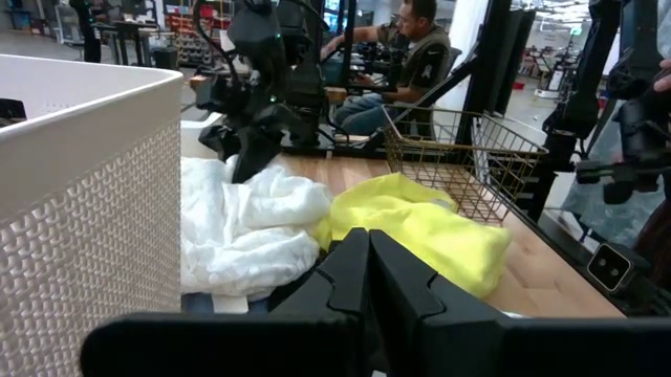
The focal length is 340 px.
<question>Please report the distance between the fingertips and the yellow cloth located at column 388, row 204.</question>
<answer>About 32.3 cm straight-line.</answer>
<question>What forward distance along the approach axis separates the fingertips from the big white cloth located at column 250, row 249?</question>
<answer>Still 20.4 cm.</answer>
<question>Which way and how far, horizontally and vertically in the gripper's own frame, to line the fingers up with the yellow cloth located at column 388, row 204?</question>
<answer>To center the yellow cloth located at column 388, row 204 on the tool axis, the gripper moves 5.3 cm right and 10.7 cm down.</answer>
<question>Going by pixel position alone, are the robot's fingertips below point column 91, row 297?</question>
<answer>No.</answer>
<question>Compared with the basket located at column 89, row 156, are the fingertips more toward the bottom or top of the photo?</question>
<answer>The fingertips are nearer the bottom of the photo than the basket located at column 89, row 156.</answer>
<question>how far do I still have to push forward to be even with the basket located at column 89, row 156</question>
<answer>Roughly 2.4 cm.</answer>
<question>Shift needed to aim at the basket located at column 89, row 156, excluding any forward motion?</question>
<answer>That's 10.2 cm left and 2.5 cm up.</answer>
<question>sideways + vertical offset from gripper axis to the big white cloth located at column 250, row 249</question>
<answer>Move the gripper 9.9 cm left and 11.7 cm down.</answer>
